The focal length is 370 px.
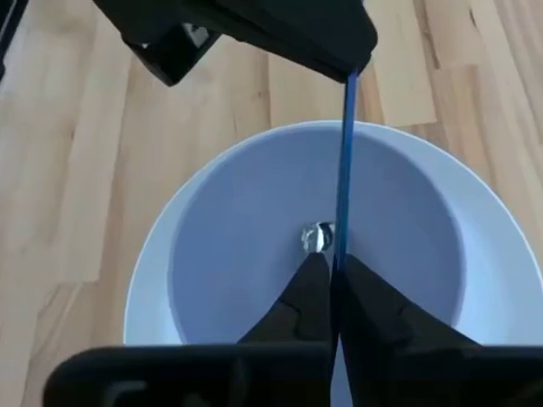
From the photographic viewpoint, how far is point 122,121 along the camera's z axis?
0.35 metres

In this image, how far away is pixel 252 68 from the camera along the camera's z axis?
0.34m

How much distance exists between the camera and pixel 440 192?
17.8 cm

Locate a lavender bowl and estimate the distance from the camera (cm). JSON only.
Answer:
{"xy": [229, 249], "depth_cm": 22.6}

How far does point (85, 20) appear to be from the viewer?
1.355 feet

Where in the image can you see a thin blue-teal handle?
(346, 159)

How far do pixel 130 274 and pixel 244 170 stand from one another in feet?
0.45

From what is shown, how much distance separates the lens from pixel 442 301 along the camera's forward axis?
0.17 metres

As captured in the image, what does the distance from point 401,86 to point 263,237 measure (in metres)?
0.17

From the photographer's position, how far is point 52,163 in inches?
13.70

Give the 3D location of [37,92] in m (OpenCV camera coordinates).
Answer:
(-0.231, -0.111, 0.387)

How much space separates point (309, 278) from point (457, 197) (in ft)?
0.63

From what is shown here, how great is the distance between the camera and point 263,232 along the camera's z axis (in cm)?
24.0

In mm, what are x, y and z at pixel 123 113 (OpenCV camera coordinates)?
(-135, -83, 352)

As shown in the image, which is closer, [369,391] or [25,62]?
[369,391]

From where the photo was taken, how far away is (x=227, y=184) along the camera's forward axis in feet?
0.71

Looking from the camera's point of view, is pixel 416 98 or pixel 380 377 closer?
pixel 380 377

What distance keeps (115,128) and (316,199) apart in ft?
0.69

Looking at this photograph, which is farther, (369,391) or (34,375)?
(34,375)
